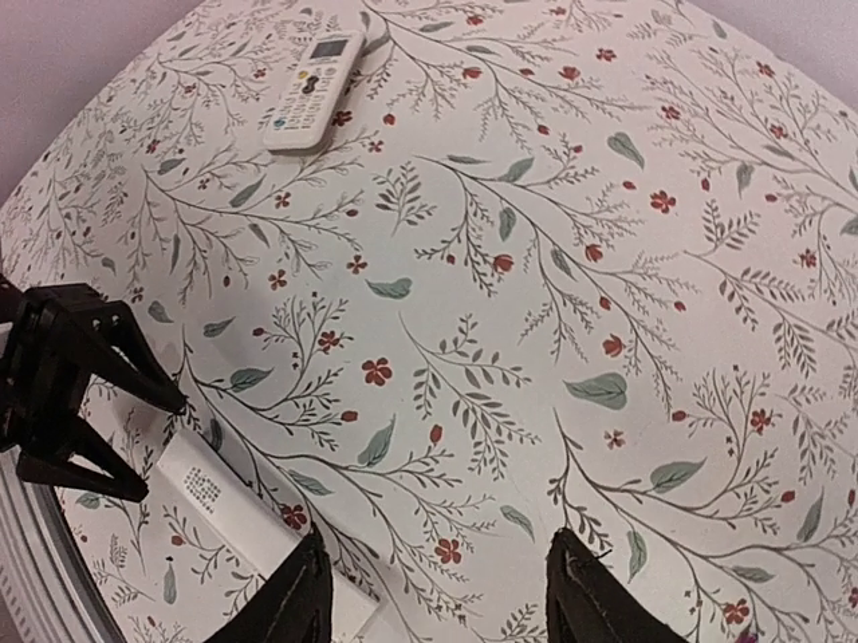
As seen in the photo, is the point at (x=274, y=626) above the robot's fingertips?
no
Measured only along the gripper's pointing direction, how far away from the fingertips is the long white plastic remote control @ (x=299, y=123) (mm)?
267 mm
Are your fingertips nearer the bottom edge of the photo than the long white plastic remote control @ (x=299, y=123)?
yes
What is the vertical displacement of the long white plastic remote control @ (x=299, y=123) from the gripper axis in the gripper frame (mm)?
up: 86 mm
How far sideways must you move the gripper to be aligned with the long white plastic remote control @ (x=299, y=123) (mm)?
left: 94 mm
